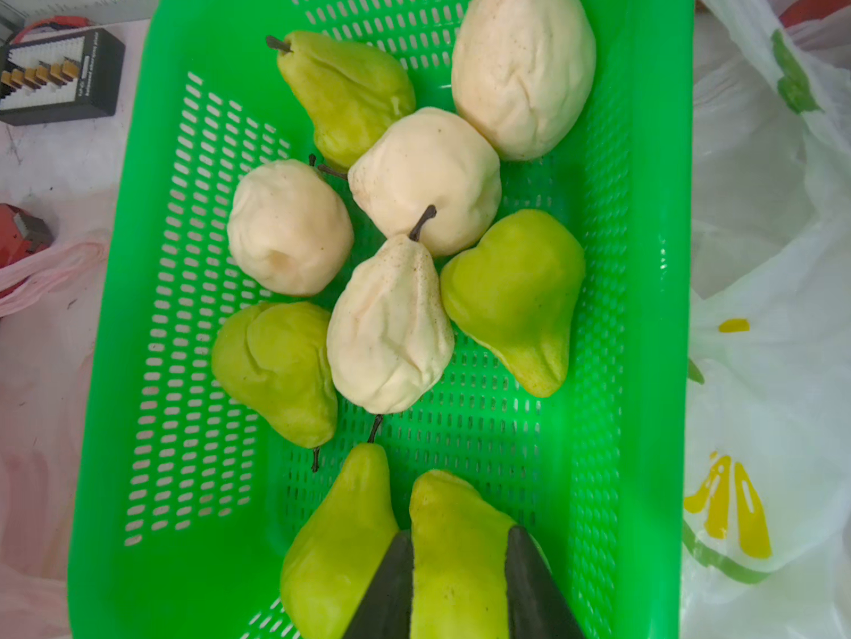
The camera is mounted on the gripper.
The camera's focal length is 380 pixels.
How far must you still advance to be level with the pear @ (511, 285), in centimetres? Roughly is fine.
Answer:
10 centimetres
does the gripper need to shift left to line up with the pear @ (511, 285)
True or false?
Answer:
false
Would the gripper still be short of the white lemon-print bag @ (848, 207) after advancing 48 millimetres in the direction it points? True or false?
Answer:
true
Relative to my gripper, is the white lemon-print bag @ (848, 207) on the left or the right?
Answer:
right
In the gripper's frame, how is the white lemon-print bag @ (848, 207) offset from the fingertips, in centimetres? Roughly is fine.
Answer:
16 centimetres to the right, then 6 centimetres up, then 10 centimetres forward
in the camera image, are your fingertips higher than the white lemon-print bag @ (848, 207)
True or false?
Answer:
false
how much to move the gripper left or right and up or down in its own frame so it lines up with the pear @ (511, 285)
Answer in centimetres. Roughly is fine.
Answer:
2 centimetres to the right, then 3 centimetres up
